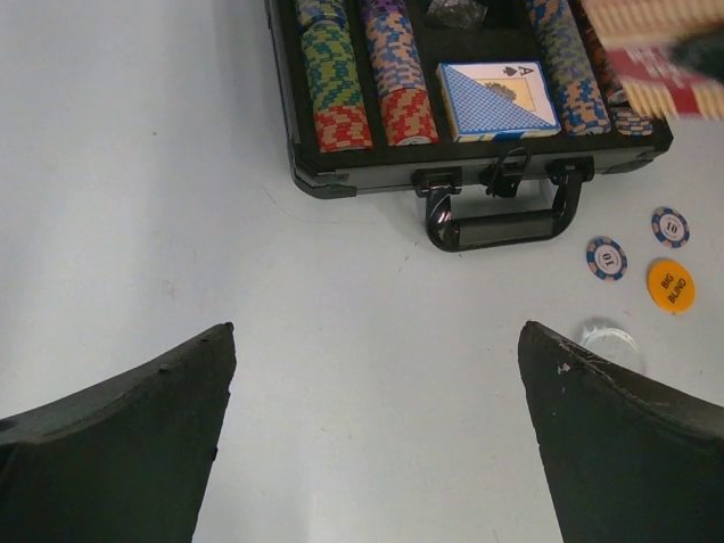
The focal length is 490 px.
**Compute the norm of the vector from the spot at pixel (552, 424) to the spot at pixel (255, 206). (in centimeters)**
~31.1 cm.

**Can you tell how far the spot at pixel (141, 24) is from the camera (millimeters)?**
~411 mm.

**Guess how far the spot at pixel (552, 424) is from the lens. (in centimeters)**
~11.8 cm.

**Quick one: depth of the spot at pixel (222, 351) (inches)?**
~5.4 in.

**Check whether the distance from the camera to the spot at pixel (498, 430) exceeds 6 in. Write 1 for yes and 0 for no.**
1

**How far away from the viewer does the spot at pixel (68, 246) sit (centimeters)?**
~35.3 cm.

